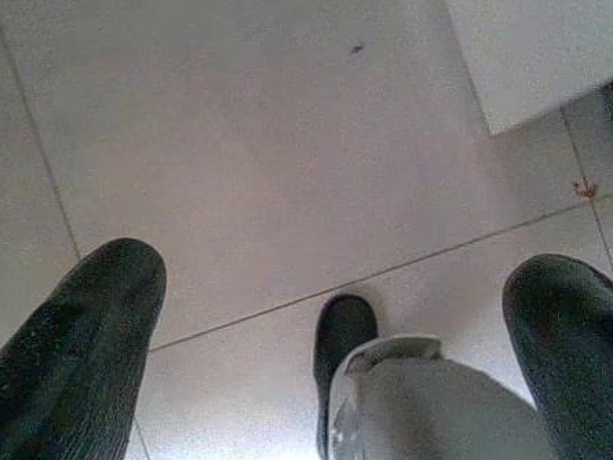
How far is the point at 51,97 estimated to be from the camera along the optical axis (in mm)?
625

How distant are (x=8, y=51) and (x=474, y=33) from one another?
0.52 m

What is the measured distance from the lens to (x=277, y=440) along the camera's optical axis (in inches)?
24.67

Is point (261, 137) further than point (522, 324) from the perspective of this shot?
Yes

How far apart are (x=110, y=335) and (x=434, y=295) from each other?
57.5 cm

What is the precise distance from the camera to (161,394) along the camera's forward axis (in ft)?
2.06

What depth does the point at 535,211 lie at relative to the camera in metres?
0.62

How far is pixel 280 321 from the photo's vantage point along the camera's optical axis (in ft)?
2.04

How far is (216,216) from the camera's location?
0.62 meters

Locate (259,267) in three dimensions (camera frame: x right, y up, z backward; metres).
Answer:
(-0.052, -0.042, -0.619)

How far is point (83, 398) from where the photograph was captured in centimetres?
6.5

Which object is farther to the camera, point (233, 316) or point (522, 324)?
point (233, 316)

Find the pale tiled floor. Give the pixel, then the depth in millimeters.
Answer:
(201,120), 619 millimeters

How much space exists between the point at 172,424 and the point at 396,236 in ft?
1.08

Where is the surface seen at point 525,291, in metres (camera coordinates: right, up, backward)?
(0.039, -0.011, -0.098)

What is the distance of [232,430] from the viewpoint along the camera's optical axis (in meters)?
0.63

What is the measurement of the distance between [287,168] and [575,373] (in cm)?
54.8
